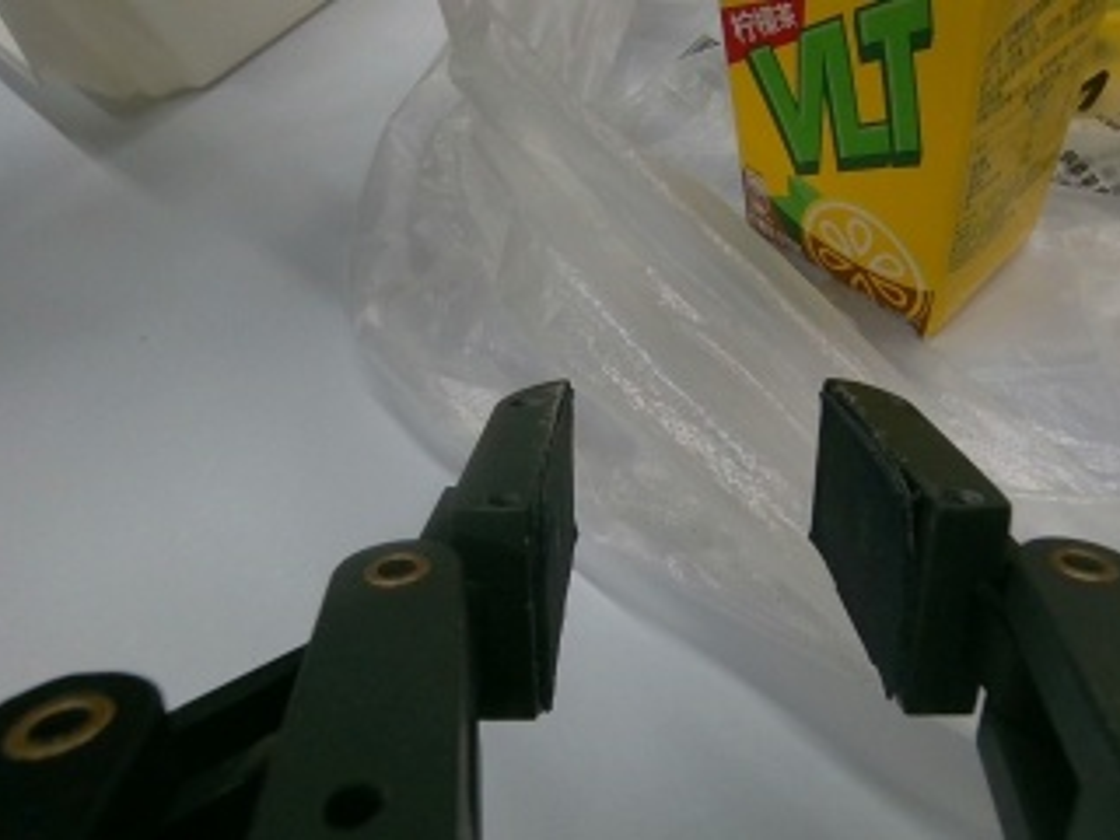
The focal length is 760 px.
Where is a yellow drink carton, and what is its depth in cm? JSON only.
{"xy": [904, 96], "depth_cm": 14.2}
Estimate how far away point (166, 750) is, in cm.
5.7
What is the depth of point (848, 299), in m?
0.20
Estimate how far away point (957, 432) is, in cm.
17.2
